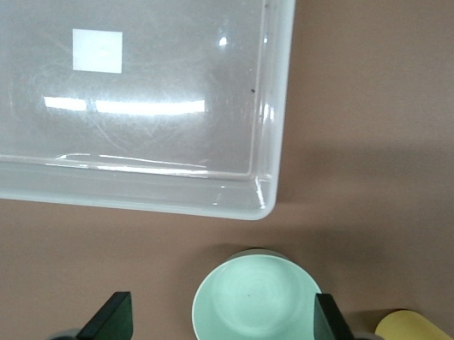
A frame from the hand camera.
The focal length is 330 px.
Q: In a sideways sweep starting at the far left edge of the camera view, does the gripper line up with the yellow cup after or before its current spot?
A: after
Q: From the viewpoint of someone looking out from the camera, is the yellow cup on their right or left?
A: right
